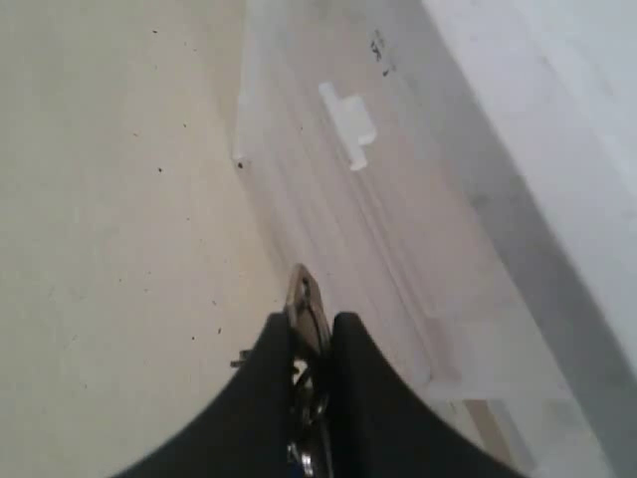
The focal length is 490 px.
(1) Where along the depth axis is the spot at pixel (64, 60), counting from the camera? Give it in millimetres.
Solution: approximately 325 mm
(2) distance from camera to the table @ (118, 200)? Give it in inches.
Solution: approximately 11.7 in
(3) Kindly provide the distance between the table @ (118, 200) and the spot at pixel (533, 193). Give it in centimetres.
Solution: approximately 26.3 cm
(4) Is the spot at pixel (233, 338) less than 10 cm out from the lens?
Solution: no
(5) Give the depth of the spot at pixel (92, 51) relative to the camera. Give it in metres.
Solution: approximately 0.331 m
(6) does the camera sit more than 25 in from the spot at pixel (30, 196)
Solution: no
